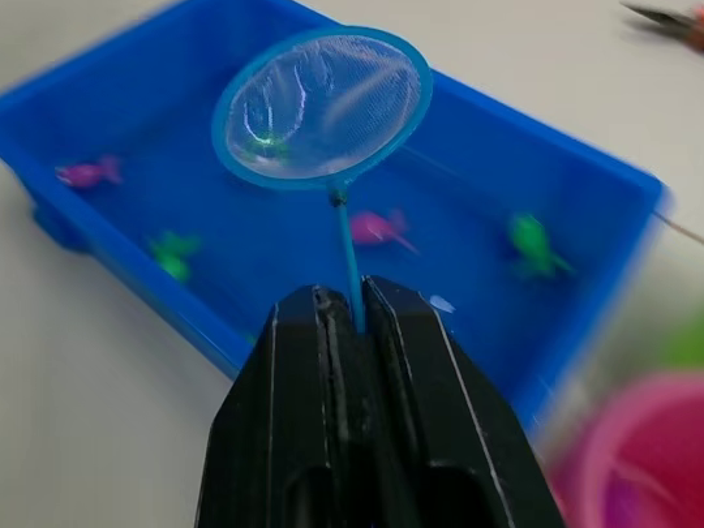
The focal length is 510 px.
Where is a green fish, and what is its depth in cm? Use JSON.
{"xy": [527, 232], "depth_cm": 27.8}
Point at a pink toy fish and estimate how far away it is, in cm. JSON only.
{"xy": [370, 228], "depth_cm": 28.3}
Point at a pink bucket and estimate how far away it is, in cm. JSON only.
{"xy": [639, 483], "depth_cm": 20.9}
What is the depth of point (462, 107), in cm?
28.0
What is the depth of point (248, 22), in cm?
34.2
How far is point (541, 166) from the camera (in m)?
0.268
